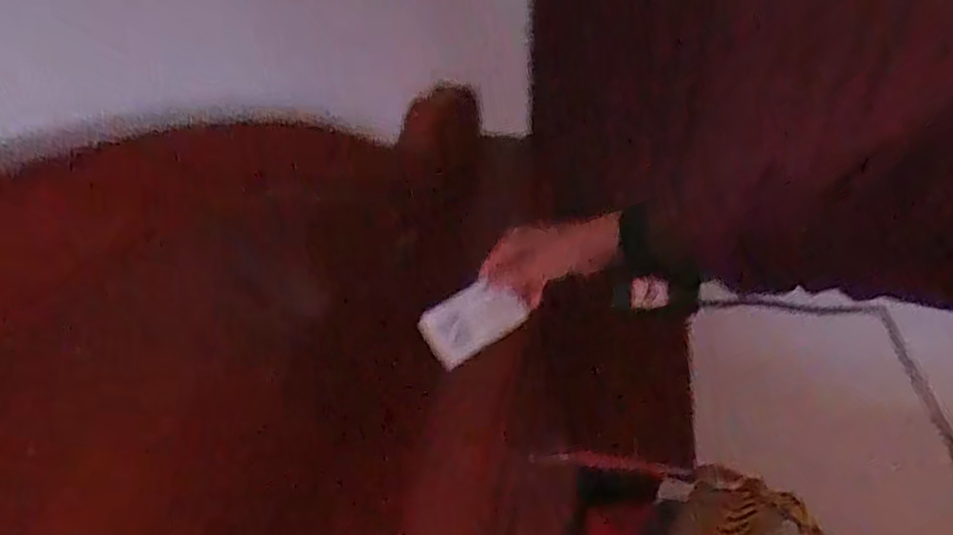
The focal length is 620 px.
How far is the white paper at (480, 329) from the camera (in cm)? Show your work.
Opposite edges: (428, 346), (514, 291)
Real span ≈ 9.5 cm
Apparent span = √((514 - 428)² + (346 - 291)²) = 102 px
Depth = focal length × real span / apparent span = 620 × 9.5 / 102 = 57.7 cm
